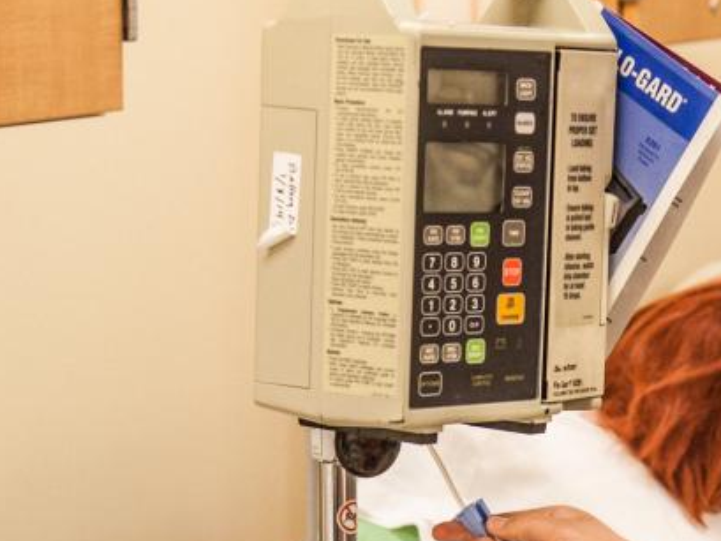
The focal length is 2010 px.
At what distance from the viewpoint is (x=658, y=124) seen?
1.31 metres

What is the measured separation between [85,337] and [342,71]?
138 centimetres

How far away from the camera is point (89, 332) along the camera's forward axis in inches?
99.9

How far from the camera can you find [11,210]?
2.41m

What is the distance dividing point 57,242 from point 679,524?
0.84 metres

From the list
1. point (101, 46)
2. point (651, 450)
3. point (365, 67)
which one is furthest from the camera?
point (651, 450)

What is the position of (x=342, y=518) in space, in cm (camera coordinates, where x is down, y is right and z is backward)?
(17, -1, -135)

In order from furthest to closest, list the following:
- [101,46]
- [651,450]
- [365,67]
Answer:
1. [651,450]
2. [101,46]
3. [365,67]

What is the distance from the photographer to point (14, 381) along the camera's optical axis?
8.01 ft

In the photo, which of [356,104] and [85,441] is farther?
[85,441]

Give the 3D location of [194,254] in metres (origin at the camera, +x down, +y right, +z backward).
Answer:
(-0.02, -0.22, -2.66)

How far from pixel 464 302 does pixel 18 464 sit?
1335mm

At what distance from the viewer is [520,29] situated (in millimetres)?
1263

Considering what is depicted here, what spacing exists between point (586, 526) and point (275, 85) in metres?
0.45

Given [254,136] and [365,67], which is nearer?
[365,67]

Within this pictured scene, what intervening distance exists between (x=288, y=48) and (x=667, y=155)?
0.26 metres

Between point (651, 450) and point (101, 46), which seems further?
point (651, 450)

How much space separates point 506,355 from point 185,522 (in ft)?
5.01

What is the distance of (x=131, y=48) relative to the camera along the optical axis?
2.50 m

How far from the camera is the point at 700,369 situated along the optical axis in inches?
100.0

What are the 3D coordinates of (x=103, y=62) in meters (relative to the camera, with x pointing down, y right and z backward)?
(-0.19, -0.23, -1.86)

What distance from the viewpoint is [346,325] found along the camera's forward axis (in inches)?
48.2

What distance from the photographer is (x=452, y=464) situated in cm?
235
